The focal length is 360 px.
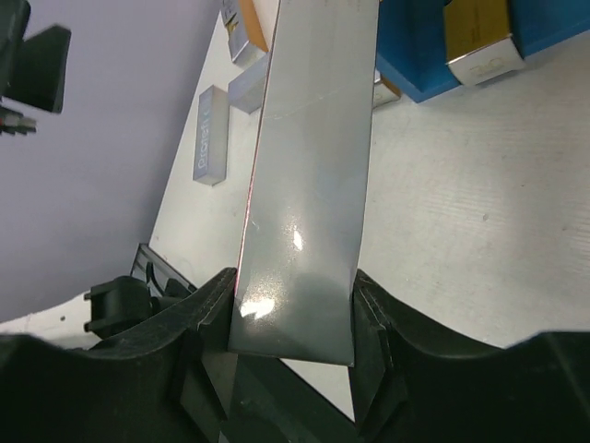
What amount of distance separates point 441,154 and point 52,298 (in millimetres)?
766

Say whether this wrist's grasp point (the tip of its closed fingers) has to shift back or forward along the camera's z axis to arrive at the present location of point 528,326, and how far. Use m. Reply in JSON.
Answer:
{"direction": "forward", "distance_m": 0.107}

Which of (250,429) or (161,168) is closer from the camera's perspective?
(250,429)

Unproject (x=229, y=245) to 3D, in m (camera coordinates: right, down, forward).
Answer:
(-0.098, 0.039, 0.556)

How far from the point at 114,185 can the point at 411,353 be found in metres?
0.80

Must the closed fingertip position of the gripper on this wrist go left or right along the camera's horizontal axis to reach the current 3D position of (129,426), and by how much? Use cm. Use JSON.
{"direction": "left", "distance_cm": 2.2}

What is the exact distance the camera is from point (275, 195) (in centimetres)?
12.5

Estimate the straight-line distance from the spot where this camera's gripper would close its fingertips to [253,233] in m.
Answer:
0.03

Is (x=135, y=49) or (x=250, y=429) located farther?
(x=135, y=49)

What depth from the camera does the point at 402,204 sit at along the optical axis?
351 mm

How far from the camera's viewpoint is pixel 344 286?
4.68 inches

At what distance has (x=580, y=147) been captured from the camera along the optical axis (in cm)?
25.5

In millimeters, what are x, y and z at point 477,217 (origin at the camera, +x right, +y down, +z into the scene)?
(152, -2, 298)

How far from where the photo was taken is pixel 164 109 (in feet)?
2.55

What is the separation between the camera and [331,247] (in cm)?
12.1

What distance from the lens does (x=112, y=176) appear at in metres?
0.74

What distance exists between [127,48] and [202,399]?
2.586 feet

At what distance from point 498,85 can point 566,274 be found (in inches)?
6.46

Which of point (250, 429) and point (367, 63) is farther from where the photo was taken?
point (250, 429)

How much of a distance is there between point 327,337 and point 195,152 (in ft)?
1.81

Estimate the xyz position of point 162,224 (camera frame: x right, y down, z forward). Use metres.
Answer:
(-0.270, 0.009, 0.752)

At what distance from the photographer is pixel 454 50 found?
286 millimetres

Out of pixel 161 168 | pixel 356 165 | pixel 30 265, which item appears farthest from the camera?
pixel 161 168

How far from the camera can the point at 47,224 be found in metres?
0.69

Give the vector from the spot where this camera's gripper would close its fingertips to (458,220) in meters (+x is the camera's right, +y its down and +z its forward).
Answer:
(0.144, -0.019, 0.159)

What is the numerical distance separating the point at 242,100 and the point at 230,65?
0.17 meters

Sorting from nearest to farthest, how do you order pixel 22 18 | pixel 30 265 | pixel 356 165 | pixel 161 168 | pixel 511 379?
pixel 511 379, pixel 356 165, pixel 22 18, pixel 30 265, pixel 161 168
